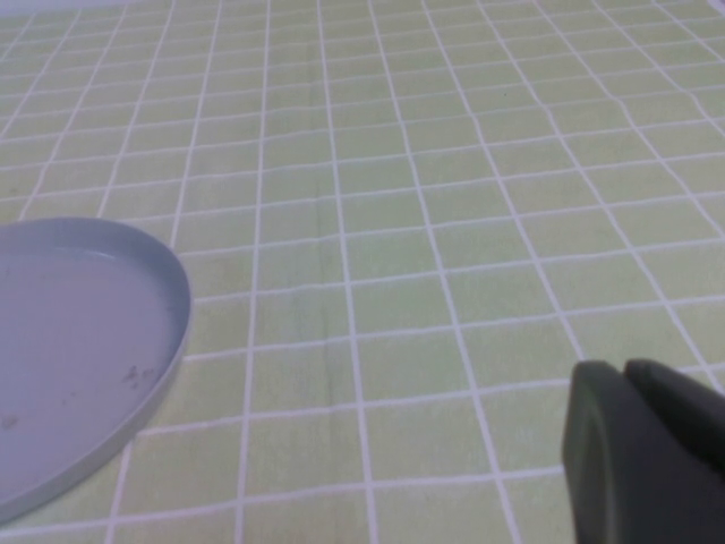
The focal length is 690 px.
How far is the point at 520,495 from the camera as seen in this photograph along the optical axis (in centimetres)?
25.9

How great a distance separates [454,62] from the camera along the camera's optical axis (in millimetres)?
536

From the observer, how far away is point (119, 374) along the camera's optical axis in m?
0.316

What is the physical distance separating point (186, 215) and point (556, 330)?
0.222 m

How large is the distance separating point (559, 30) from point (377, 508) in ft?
1.480

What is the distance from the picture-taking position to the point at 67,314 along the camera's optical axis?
0.348 m

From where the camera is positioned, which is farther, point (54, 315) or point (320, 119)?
point (320, 119)

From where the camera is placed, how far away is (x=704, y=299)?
0.329 m

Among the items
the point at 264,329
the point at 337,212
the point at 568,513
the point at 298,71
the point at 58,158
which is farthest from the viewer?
the point at 298,71

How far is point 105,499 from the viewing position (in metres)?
0.271

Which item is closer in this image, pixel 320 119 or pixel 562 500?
pixel 562 500

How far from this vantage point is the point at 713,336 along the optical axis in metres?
0.312

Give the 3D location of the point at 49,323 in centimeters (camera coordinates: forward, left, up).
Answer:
(34.4, 15.5, -1.8)

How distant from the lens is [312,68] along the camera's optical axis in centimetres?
54.5

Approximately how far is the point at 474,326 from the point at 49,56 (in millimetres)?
472

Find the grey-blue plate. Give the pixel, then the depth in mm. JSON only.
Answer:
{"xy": [80, 353], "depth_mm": 328}

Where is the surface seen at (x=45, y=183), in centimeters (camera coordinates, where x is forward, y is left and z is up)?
(44.3, 20.1, 6.6)

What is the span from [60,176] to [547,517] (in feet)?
1.191
